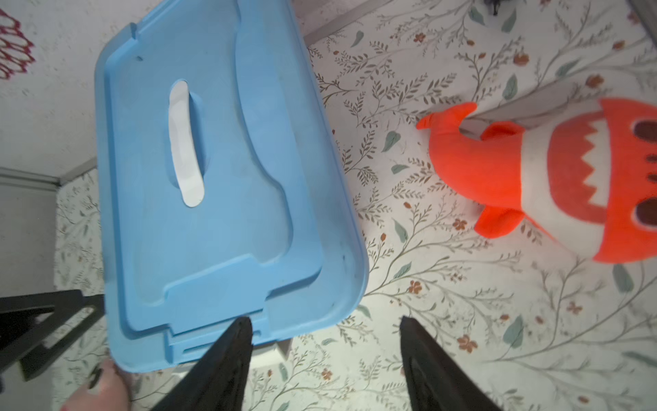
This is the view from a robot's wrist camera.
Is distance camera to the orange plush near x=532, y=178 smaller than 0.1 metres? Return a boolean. false
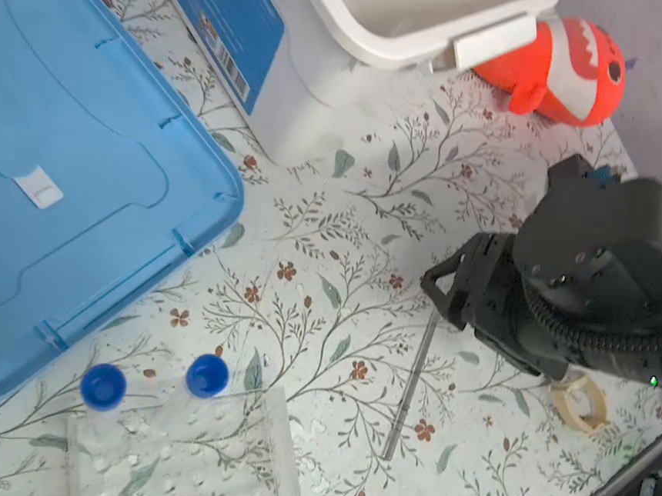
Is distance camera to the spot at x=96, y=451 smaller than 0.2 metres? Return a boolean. false
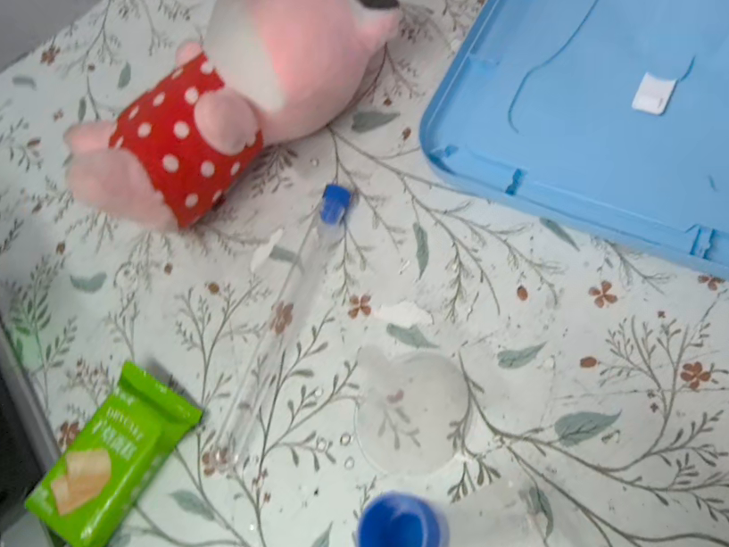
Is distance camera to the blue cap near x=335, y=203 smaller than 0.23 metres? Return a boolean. false
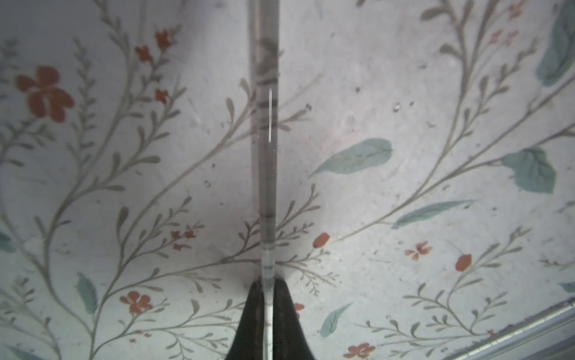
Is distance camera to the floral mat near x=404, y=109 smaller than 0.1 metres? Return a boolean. true
